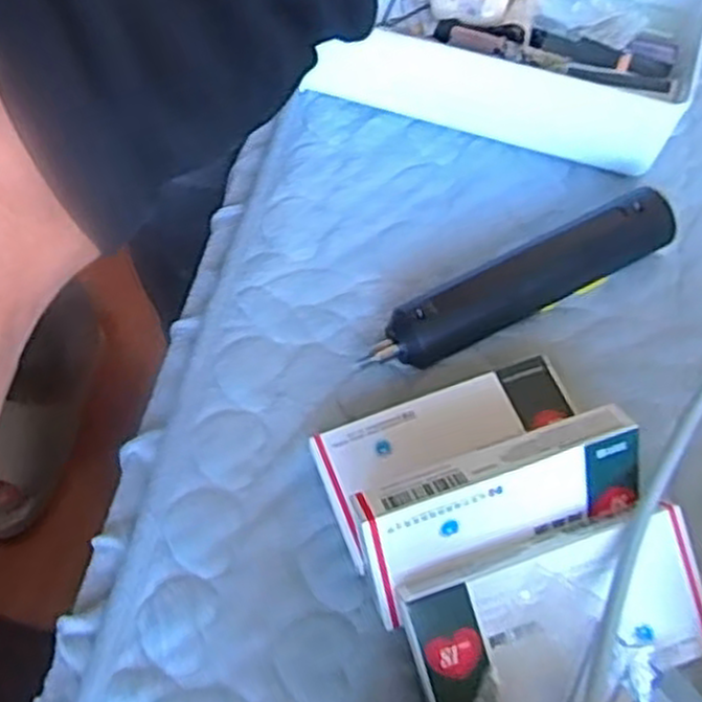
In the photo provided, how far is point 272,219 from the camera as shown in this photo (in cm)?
46.8

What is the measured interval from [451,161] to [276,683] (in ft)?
1.004

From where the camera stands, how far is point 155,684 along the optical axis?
346 mm

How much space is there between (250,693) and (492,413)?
16.8 centimetres

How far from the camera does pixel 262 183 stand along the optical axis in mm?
484

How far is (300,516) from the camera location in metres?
0.393

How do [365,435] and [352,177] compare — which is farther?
[352,177]

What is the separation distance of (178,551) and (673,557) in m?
0.218

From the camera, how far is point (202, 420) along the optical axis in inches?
16.03

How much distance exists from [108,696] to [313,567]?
0.104 m

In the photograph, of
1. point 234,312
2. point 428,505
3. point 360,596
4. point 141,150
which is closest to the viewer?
point 141,150

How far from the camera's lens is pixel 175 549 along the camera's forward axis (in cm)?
37.6

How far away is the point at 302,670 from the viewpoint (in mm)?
363

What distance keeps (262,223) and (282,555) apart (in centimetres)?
18.8

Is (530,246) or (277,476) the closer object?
(277,476)

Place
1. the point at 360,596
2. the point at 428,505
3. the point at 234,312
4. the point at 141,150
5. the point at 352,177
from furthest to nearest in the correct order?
the point at 352,177
the point at 234,312
the point at 360,596
the point at 428,505
the point at 141,150

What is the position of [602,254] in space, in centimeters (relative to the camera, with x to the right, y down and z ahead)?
(13.8, -5.3, 45.9)

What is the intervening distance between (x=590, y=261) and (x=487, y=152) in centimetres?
9.2

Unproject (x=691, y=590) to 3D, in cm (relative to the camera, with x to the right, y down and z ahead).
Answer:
(14.5, 10.2, 35.4)

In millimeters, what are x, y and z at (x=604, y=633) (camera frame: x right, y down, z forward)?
(104, 116, 338)

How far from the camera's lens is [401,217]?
0.478 meters

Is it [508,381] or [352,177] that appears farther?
[352,177]

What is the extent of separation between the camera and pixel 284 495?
39.8cm
